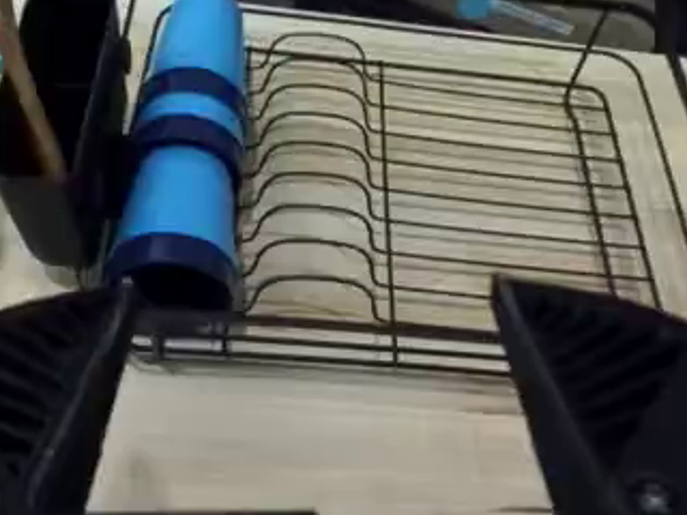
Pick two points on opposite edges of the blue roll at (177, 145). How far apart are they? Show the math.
Actual span ≈ 6.9 cm
Opposite edges: (134, 144), (244, 148)
Apparent span = √((244 − 134)² + (148 − 144)²) = 110 px
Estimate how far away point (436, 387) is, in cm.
51.4
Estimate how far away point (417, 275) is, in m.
0.561
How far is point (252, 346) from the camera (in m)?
0.516
